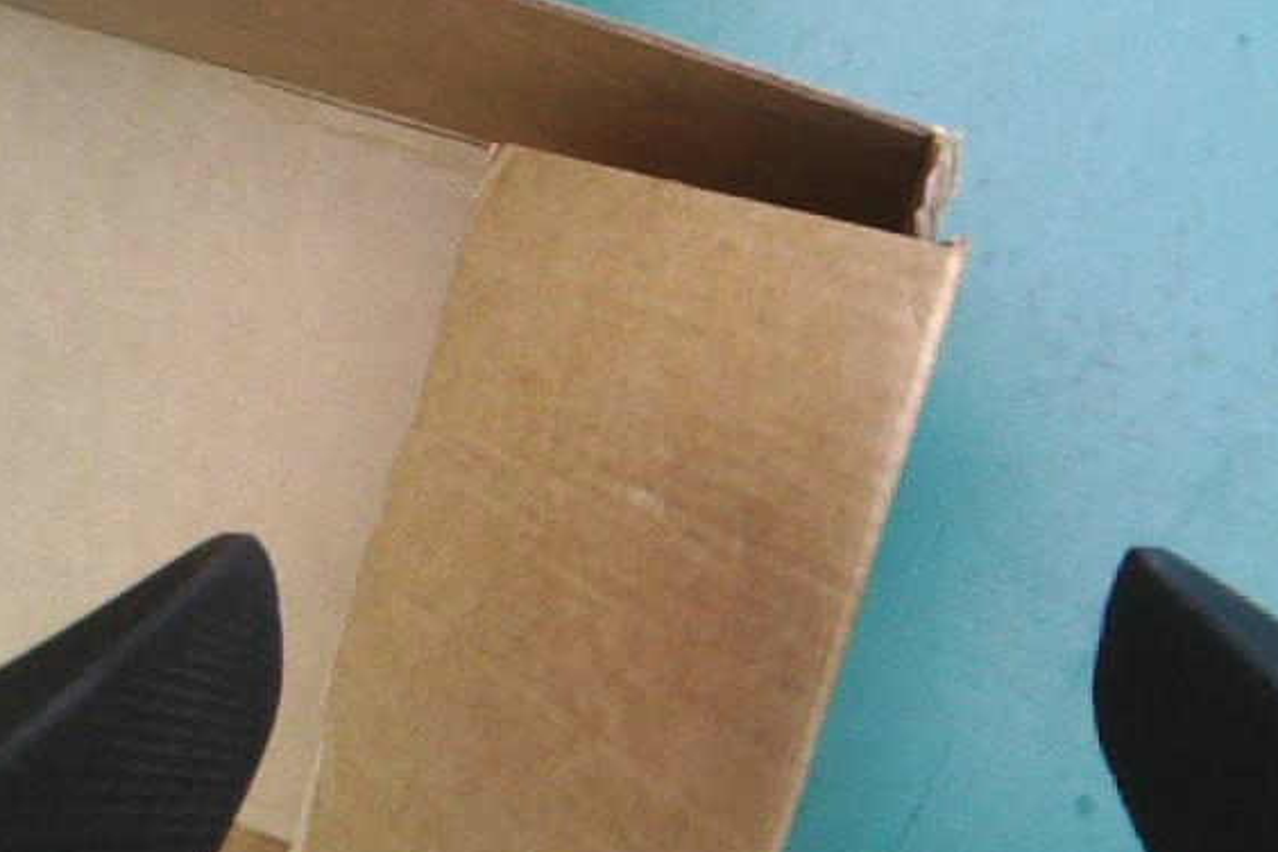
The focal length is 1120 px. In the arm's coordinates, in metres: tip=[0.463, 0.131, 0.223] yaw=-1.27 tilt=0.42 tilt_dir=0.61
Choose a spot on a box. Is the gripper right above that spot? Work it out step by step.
Box: pixel (377, 259)
Spot straight below the gripper: (764, 486)
Error right in the image ≈ -0.094 m
Error up in the image ≈ 0.052 m
Image right, in the arm's axes = (cos(yaw), sin(yaw)) = (cos(-1.27), sin(-1.27)) = (0.296, -0.955)
Image up, in the arm's axes = (-sin(yaw), cos(yaw)) = (0.955, 0.296)
Move = error right · image right + error up · image up = -0.094 · (0.296, -0.955) + 0.052 · (0.955, 0.296) = (0.022, 0.105) m
Goal = tip + move = (0.463, 0.131) + (0.022, 0.105) = (0.485, 0.236) m
Distance to move = √(0.022² + 0.105²) = 0.107 m
Lined up (within 0.02 m)? 0.107 ≥ 0.02, so no
